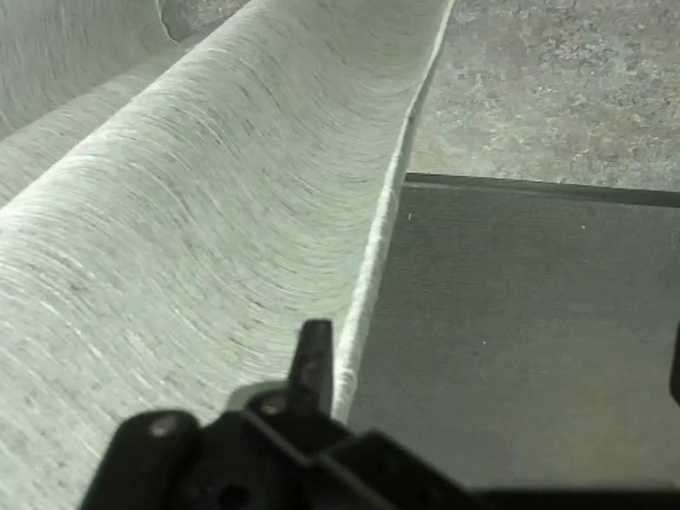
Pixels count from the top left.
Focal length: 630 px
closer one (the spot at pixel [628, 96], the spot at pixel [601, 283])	the spot at pixel [628, 96]
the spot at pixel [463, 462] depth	7 feet
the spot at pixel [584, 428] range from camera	6 feet
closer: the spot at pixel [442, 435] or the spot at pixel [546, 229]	the spot at pixel [546, 229]
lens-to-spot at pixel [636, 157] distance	4 feet
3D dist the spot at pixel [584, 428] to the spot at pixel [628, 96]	4 feet
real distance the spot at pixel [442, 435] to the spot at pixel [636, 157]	4 feet
